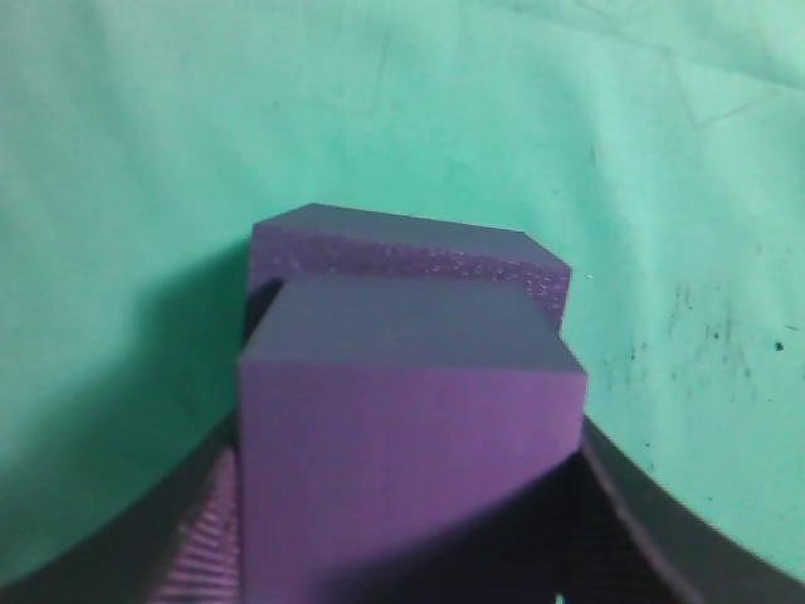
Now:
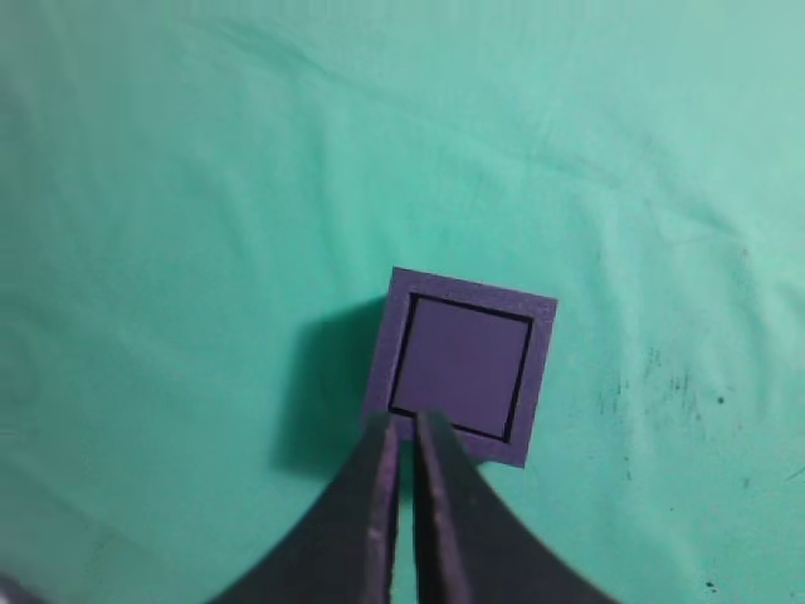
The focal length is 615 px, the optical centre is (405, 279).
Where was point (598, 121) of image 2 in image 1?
out of view
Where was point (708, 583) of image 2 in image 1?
hidden
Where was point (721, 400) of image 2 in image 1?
[779, 346]
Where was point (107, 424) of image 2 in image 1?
out of view
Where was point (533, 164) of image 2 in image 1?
[473, 2]
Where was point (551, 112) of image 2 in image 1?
out of view
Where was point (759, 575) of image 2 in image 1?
out of view
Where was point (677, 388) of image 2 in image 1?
[715, 337]
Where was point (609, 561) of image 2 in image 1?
hidden
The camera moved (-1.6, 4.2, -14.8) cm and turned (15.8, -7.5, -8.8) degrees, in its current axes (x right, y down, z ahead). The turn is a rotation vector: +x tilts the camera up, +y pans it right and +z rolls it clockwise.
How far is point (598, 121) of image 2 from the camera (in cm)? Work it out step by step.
Same point in image 1: out of view, so can't triangulate
Estimated depth ≈ 37.2 cm
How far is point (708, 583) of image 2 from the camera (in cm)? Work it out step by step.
Same point in image 1: hidden, so can't triangulate
Estimated depth ≈ 33.8 cm
